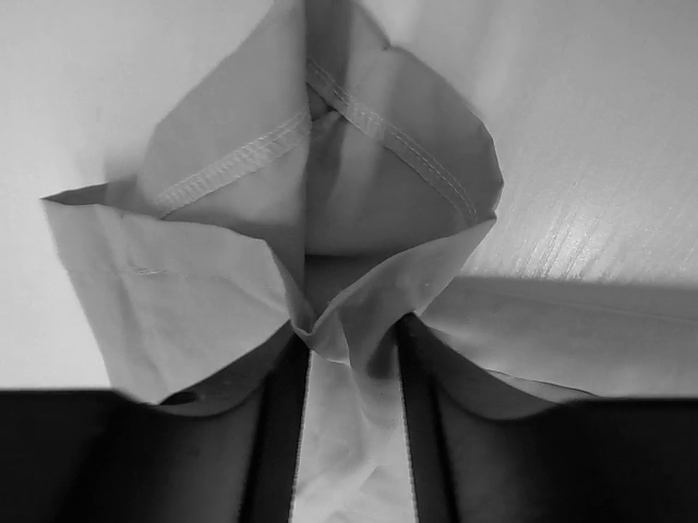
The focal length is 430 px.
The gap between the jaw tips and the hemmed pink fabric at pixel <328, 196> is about 42 millimeters.
